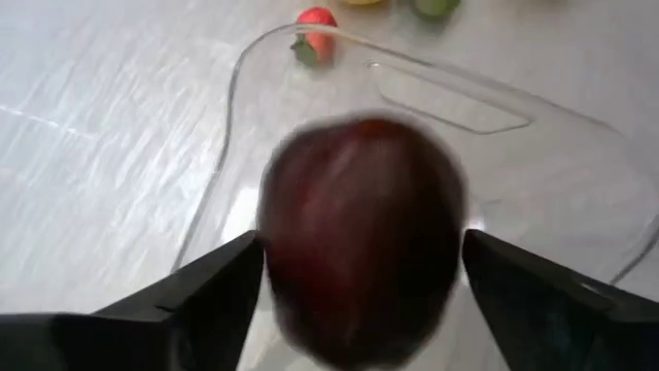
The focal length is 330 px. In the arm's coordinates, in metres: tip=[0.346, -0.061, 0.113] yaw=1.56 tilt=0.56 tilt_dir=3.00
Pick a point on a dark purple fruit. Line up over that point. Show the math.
Dark purple fruit: pixel (362, 210)
Where the gripper would land: (363, 247)
Gap right in the image ≈ -0.005 m
Gap up in the image ≈ 0.008 m
Image right, in the arm's axes = (cos(yaw), sin(yaw)) = (cos(1.56), sin(1.56)) = (0.011, 1.000)
Image up, in the arm's axes = (-sin(yaw), cos(yaw)) = (-1.000, 0.011)
Move = gap right × image right + gap up × image up = -0.005 × (0.011, 1.000) + 0.008 × (-1.000, 0.011) = (-0.008, -0.005) m
Goal = tip + move = (0.346, -0.061) + (-0.008, -0.005) = (0.338, -0.066) m
Distance to move = √((-0.008)² + (-0.005)²) = 0.009 m
Lined up already (within 0.02 m)? 0.009 < 0.02, so yes
